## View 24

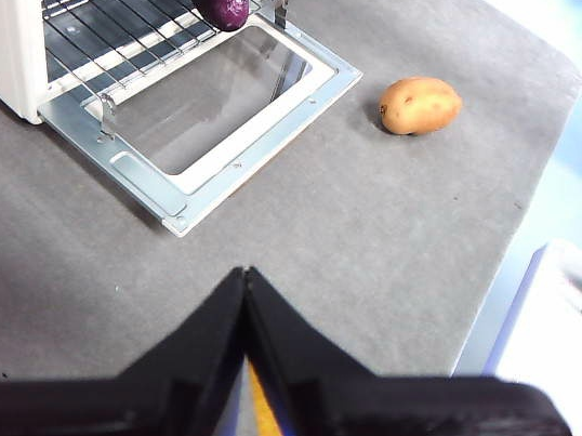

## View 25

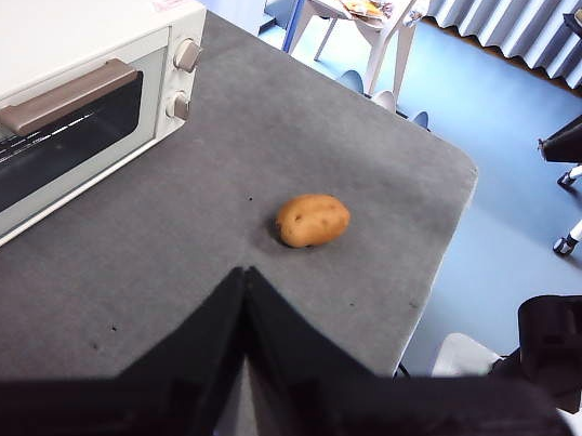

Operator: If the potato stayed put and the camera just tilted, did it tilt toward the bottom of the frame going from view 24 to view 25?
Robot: no
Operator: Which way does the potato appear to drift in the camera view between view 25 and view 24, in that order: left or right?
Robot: right
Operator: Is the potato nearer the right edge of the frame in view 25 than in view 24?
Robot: no
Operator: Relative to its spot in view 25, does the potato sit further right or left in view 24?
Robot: right
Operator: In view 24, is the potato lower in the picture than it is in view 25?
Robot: no
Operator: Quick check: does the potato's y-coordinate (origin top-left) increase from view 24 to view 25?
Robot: yes
